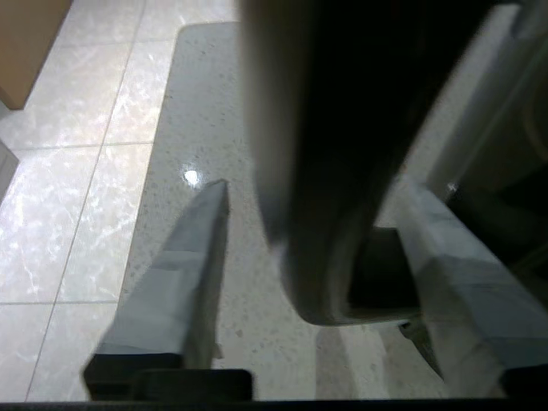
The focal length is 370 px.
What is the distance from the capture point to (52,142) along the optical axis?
146.0 centimetres

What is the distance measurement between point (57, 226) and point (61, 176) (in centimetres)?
21.6

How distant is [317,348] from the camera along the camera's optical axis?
0.189 metres

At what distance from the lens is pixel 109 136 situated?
56.79 inches

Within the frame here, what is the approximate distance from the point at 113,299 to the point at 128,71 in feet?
3.369

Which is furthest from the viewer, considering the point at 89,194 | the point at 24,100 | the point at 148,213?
the point at 24,100

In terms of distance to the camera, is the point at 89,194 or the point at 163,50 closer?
the point at 89,194

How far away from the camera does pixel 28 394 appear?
38.94 inches

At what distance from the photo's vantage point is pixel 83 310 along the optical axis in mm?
1091

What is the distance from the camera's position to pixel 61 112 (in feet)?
5.049

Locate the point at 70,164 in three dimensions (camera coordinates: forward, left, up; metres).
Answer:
(1.386, 0.760, 0.152)

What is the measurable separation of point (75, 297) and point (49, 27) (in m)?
1.381

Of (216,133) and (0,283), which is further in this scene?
(0,283)

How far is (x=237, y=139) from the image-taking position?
252mm

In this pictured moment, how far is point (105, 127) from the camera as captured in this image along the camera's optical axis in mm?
1471

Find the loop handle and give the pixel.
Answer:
(337, 252)

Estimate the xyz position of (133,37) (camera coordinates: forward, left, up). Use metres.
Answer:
(1.749, 0.660, 0.788)

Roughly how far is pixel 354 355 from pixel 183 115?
19.5 cm
